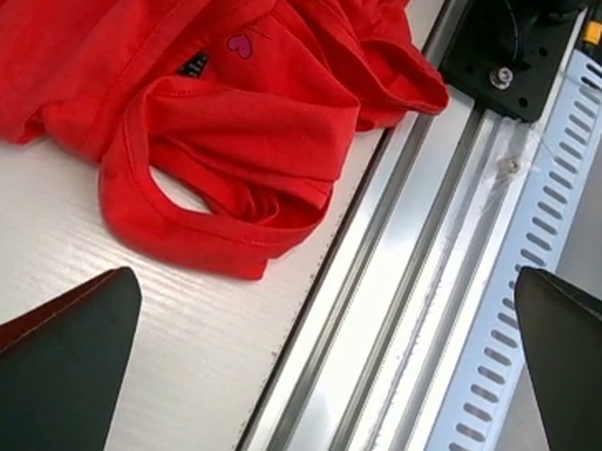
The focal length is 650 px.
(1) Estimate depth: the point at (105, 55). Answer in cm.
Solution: 29.3 cm
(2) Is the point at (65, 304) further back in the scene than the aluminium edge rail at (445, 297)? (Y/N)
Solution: N
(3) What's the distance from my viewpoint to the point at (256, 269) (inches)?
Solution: 12.8 in
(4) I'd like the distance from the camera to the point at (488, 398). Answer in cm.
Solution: 35.8 cm
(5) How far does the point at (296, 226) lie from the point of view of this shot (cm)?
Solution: 32.2 cm
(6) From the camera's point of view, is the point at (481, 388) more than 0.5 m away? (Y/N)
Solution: N
